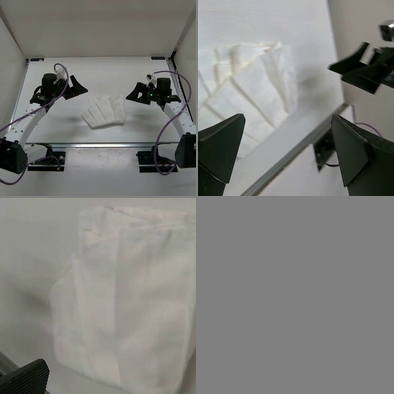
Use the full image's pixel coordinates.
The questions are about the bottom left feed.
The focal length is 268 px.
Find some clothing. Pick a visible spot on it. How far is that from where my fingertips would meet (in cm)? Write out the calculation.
Where the fingertips would meet: pixel (124, 365), depth: about 14.9 cm
Clothing: pixel (135, 304), depth: about 27.6 cm
Ahead = object depth - fingertip depth = 27.6 - 14.9 = 12.7 cm
Right of the fingertips: about 0.6 cm
Down from the fingertips: about -4.9 cm
Total distance = sqrt(ahead^2 + right^2 + down^2) = sqrt(12.7^2 + 0.6^2 + (-4.9)^2) = 13.6 cm
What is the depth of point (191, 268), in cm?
24.0
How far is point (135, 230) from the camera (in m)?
0.25
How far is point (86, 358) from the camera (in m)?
0.34
